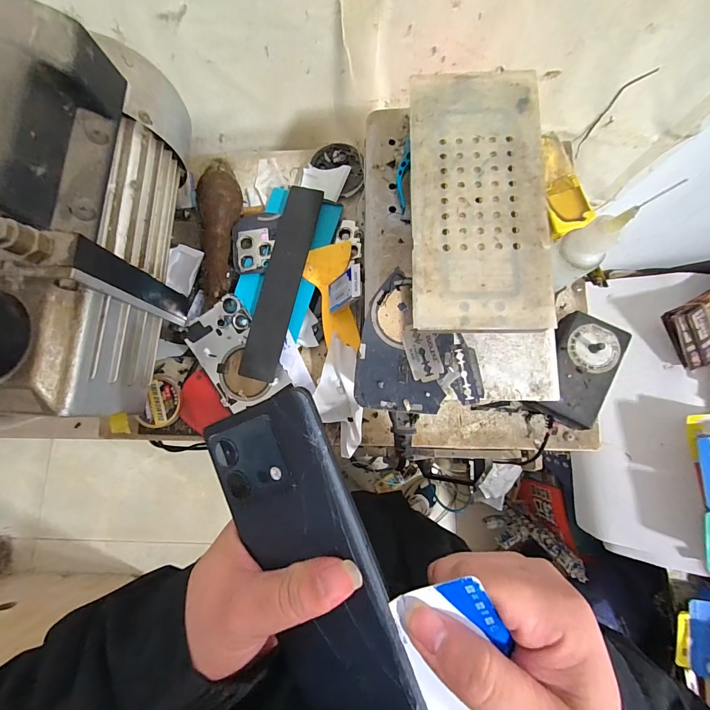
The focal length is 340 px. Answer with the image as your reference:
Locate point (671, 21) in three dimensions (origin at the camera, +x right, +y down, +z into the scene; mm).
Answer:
(276, -290, 300)

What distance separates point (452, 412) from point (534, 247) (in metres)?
0.164

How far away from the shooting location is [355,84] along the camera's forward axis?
356 millimetres

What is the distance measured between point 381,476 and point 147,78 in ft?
4.086

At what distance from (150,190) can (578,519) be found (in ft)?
3.297

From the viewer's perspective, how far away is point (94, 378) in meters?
0.222

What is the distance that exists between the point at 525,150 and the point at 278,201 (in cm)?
22.7

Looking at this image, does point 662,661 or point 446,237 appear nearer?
point 446,237

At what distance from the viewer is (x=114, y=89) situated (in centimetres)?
23.7

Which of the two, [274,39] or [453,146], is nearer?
[453,146]

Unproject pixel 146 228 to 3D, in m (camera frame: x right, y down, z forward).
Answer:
(-0.160, -0.097, 0.264)

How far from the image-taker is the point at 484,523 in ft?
3.679

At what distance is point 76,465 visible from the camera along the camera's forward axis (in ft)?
4.567

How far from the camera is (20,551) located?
1270 mm

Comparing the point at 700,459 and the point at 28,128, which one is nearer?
the point at 28,128

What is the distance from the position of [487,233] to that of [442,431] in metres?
0.179

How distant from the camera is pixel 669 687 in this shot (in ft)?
0.562

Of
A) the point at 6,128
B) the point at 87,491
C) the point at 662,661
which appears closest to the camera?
the point at 6,128

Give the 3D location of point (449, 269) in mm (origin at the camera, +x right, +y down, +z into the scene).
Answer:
(56, -50, 203)

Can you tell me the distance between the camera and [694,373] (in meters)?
0.667

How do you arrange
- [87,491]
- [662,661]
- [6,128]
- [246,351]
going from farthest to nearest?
[87,491] → [662,661] → [246,351] → [6,128]

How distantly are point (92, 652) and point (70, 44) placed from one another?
1.104 feet

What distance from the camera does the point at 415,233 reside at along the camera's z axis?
0.208 metres
